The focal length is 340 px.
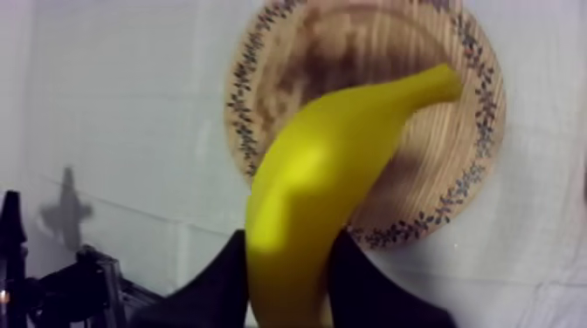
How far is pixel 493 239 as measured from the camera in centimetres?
32.6

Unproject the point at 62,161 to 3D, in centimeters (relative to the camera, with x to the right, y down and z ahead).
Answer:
(-44.3, -0.6, 51.0)

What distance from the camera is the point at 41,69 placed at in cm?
51.3

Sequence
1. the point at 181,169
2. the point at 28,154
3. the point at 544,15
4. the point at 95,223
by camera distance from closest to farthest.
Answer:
the point at 544,15 < the point at 181,169 < the point at 95,223 < the point at 28,154

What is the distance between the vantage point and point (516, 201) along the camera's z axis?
0.31 metres

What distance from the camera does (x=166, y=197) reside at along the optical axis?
1.444 feet

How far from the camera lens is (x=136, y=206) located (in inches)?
18.11

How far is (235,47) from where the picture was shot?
370mm

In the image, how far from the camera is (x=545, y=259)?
308mm

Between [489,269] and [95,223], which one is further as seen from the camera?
[95,223]

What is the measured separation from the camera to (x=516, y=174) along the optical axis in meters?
0.31

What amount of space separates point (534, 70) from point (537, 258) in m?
0.21

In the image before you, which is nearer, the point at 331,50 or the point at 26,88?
the point at 331,50

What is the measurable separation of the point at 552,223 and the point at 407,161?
0.624 ft

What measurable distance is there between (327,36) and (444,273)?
0.961ft

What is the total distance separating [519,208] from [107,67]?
23.28 inches

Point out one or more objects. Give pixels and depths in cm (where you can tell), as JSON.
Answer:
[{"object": "banana", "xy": [323, 183]}, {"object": "wooden board", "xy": [306, 69], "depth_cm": 36.0}]

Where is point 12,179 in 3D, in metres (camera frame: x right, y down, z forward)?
(-0.692, 0.033, 0.590)
